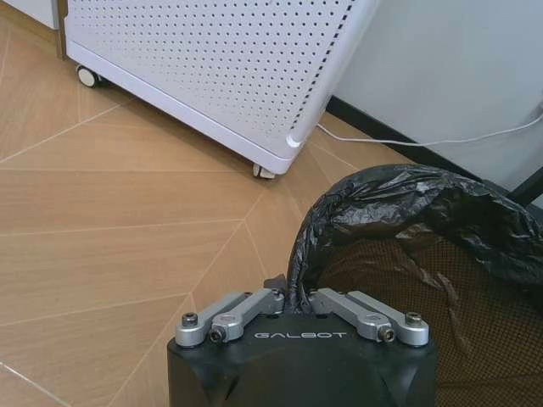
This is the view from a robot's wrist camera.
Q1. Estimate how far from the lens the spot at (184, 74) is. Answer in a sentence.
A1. The photo places the spot at (184, 74) at a depth of 651 millimetres.

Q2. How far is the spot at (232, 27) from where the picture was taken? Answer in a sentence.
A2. The distance from the camera to the spot at (232, 27) is 563 millimetres.

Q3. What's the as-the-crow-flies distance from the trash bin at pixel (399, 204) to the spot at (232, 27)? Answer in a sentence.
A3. As the crow flies, the trash bin at pixel (399, 204) to the spot at (232, 27) is 480 millimetres.

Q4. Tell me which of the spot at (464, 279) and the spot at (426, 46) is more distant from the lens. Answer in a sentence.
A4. Looking at the spot at (464, 279) and the spot at (426, 46), the one further back is the spot at (426, 46).

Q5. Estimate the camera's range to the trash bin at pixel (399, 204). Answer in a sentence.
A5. Judging by eye, the trash bin at pixel (399, 204) is 226 millimetres from the camera.

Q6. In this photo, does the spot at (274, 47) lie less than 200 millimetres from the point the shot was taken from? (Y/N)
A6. N.

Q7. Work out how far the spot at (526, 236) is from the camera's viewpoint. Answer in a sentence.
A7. The spot at (526, 236) sits 228 millimetres from the camera.

